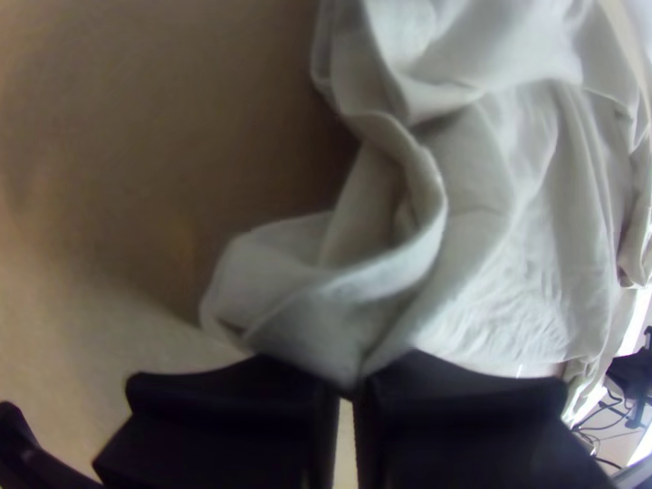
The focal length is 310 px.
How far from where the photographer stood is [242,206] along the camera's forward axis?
0.311 ft

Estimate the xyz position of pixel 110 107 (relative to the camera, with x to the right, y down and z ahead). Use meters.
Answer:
(-0.066, -0.042, 0.072)

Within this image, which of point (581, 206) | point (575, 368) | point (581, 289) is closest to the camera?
point (581, 206)

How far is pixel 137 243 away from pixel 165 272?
0.51 inches

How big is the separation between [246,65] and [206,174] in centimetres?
3.7

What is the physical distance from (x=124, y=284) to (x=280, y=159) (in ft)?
0.213

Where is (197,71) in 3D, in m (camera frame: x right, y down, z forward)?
(-0.040, -0.053, 0.080)

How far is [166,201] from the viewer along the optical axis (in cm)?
8.5

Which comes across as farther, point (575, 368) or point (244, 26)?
point (575, 368)

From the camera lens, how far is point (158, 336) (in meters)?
0.092

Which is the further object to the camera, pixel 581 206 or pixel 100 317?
pixel 581 206

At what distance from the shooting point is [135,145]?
0.078m

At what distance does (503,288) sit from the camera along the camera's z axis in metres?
0.146

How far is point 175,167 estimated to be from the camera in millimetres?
84

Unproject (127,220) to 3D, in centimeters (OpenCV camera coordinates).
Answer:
(-6.1, -0.8, 8.2)

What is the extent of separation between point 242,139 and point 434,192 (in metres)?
0.059

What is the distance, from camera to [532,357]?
0.180 meters

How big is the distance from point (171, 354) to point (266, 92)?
0.304 feet

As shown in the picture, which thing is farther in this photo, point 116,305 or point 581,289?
point 581,289

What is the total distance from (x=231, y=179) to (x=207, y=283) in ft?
0.111

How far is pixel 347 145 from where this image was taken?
103mm

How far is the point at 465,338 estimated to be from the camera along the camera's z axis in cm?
14.4

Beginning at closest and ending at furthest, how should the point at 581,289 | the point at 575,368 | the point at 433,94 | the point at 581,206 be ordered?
1. the point at 433,94
2. the point at 581,206
3. the point at 581,289
4. the point at 575,368
